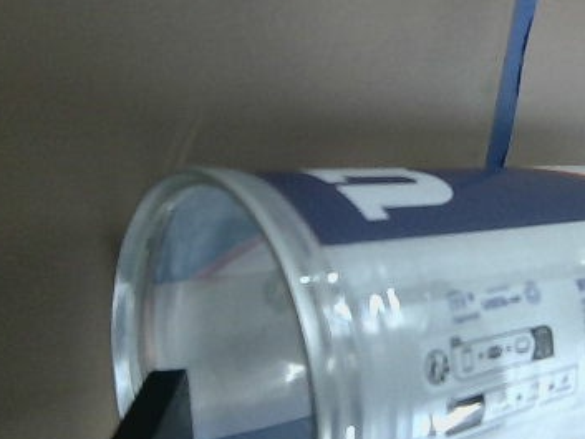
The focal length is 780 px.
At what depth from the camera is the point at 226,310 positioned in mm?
176

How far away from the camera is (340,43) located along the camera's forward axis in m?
0.190

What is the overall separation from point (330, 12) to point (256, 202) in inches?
2.76

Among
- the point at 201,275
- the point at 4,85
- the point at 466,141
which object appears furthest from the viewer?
the point at 466,141

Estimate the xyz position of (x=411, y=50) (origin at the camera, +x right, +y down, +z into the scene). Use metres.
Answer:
(0.032, -0.045, 0.204)

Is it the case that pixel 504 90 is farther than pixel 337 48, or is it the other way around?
pixel 504 90

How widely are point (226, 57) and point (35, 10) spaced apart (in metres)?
0.042

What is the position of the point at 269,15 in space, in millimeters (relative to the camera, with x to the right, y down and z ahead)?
(-5, -46, 176)

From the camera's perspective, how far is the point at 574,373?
15.6 cm

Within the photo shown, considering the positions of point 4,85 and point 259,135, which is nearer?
point 4,85

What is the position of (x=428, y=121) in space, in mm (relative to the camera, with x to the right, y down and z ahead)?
(38, -28, 215)

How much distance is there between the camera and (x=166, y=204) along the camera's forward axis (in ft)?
0.543

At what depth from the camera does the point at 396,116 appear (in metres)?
0.208

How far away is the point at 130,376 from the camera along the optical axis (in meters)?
0.175

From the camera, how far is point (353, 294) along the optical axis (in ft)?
0.426

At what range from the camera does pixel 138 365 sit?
0.174 meters

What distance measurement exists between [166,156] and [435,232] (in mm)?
63

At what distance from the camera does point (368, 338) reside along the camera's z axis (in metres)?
0.129

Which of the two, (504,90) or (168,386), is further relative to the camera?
(504,90)

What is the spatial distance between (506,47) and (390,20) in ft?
0.157

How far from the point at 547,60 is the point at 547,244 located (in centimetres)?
9.9

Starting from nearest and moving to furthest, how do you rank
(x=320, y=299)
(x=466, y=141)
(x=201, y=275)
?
1. (x=320, y=299)
2. (x=201, y=275)
3. (x=466, y=141)

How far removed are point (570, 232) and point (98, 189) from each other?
10.2 centimetres
